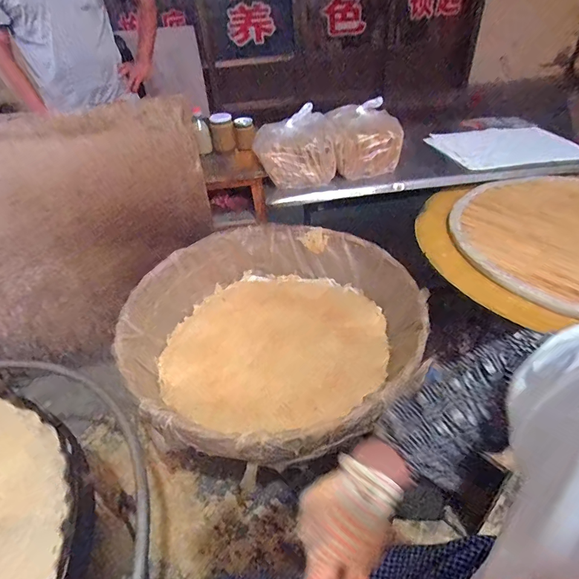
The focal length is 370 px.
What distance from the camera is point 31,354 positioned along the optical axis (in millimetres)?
1286

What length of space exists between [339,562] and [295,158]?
3.331 ft

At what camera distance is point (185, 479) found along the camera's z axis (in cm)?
107.0

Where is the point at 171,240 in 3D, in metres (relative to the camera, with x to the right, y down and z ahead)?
(-0.391, -0.163, 1.239)

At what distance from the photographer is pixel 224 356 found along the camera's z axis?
3.384ft

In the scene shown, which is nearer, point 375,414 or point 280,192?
point 375,414

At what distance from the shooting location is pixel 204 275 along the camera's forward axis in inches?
48.28

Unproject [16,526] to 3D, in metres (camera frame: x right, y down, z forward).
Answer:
(-0.368, 0.320, 0.505)

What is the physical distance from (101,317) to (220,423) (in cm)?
72.6

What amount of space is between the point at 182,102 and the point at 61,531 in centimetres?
93.7

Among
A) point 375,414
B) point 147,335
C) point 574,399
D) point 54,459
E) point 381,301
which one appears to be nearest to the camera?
point 574,399

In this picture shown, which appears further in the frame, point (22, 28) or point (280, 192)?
point (22, 28)

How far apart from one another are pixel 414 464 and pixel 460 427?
0.203ft

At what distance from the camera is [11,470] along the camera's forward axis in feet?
1.869

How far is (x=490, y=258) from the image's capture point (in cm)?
88.2

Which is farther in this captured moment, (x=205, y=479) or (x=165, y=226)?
(x=165, y=226)

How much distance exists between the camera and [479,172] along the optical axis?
1.180m

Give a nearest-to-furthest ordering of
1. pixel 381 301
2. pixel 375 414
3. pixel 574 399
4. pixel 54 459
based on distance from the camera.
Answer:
pixel 574 399
pixel 54 459
pixel 375 414
pixel 381 301

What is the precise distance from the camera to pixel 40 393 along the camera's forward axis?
1.203m

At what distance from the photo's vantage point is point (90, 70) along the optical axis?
4.781 ft

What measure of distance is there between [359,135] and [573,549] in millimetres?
1109

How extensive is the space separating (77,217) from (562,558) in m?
1.247

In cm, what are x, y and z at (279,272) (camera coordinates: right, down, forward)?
(-3.5, -5.9, 131.8)
